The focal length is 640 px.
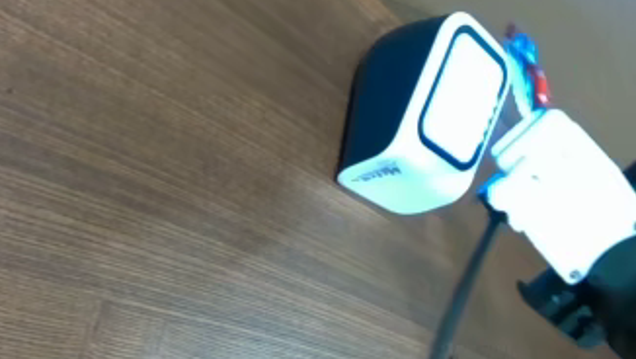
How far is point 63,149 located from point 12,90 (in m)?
0.034

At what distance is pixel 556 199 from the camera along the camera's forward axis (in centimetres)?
30.7

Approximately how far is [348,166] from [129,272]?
164 mm

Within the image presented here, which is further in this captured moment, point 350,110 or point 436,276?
point 436,276

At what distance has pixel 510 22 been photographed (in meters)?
0.504

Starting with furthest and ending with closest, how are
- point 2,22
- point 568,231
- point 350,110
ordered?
1. point 350,110
2. point 568,231
3. point 2,22

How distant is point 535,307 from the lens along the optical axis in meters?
0.340

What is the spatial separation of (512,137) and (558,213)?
44 millimetres

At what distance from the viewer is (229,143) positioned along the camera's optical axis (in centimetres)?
37.4

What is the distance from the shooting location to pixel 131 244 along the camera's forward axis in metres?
0.319

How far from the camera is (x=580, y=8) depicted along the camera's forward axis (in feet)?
1.552

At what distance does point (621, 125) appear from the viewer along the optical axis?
23.85 inches

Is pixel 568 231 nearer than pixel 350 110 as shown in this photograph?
Yes

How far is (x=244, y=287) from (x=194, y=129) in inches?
3.74

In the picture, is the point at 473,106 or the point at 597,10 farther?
the point at 597,10

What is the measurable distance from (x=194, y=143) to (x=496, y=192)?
6.52 inches

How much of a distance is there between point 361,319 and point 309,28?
8.03 inches

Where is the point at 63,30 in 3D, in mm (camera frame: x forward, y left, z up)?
(309, 123, 72)

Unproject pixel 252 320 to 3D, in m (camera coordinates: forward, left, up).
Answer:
(0.369, 0.038, -0.083)

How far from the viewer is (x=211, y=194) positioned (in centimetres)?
36.0

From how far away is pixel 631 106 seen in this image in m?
0.572

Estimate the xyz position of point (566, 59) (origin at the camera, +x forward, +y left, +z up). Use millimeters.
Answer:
(530, -209, 101)

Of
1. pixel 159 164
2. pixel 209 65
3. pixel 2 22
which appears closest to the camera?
pixel 2 22
